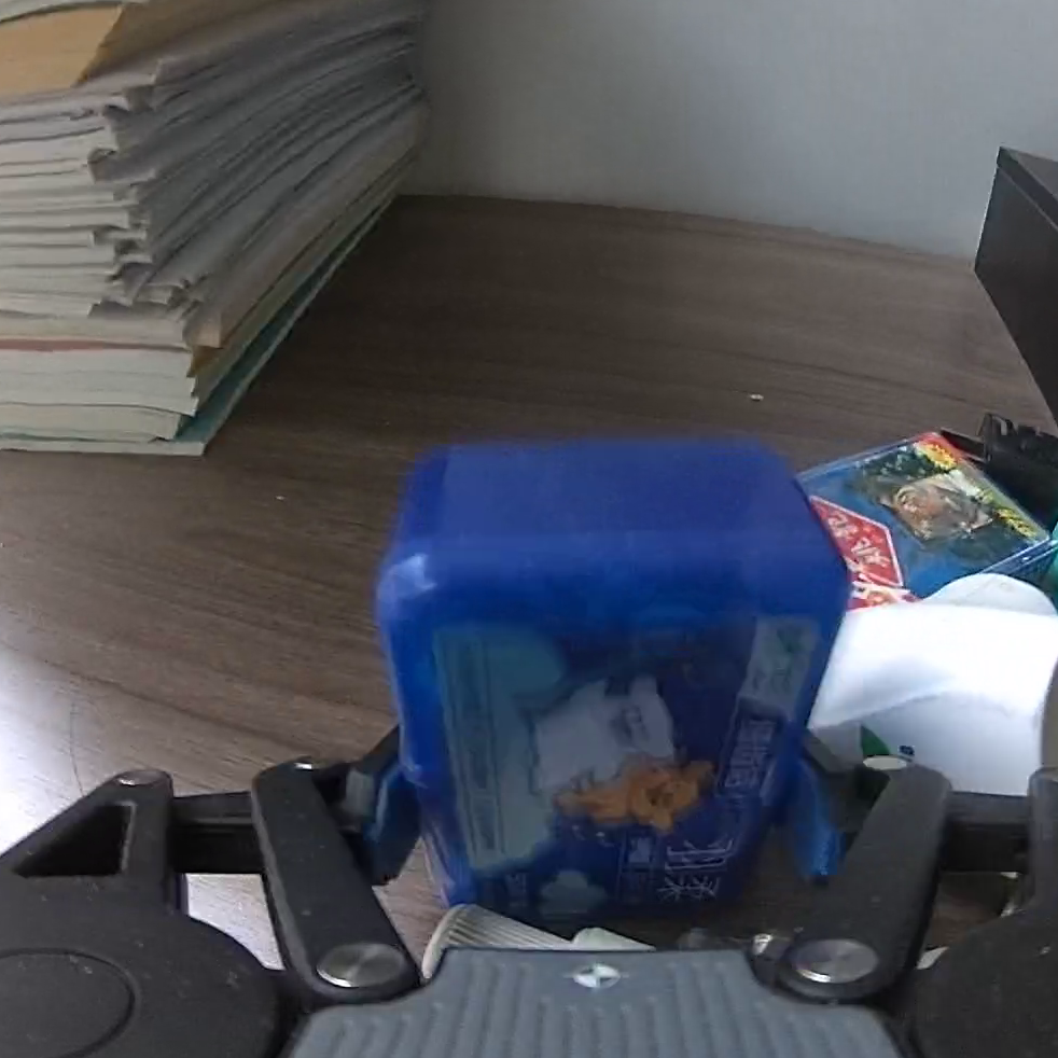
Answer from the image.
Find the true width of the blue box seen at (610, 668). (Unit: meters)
Best guess: 0.055 meters.
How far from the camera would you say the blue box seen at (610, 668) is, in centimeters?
It's 9.7 centimeters away.
